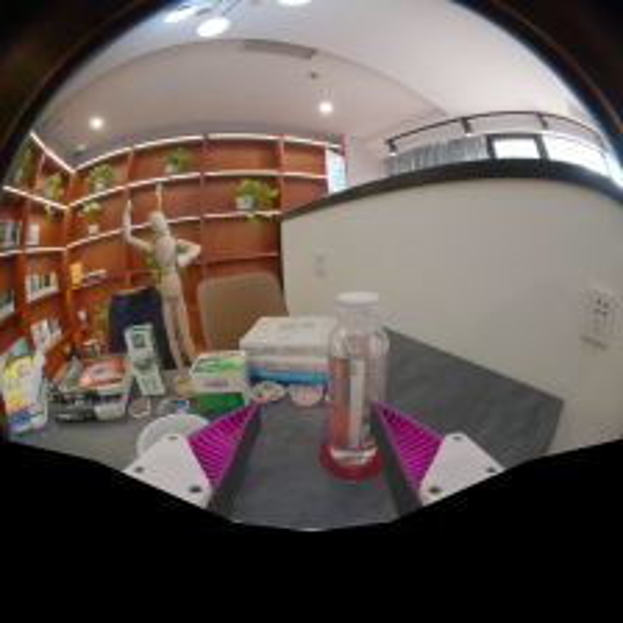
Is the sign of range_to(the wooden manikin) minus range_to(the small bottle located at (357, 346)) negative or positive?
positive
If the robot grabbed the small bottle located at (357, 346) when it meant to grab the wooden manikin, did it err to the left or right?
right
Subtracting the camera distance of the wooden manikin from that of the small bottle located at (357, 346), is the result negative or positive?
negative
Asked to hand over the left-hand one of the two as seen in the picture, which would you give, the small bottle located at (357, 346) or the wooden manikin?
the wooden manikin
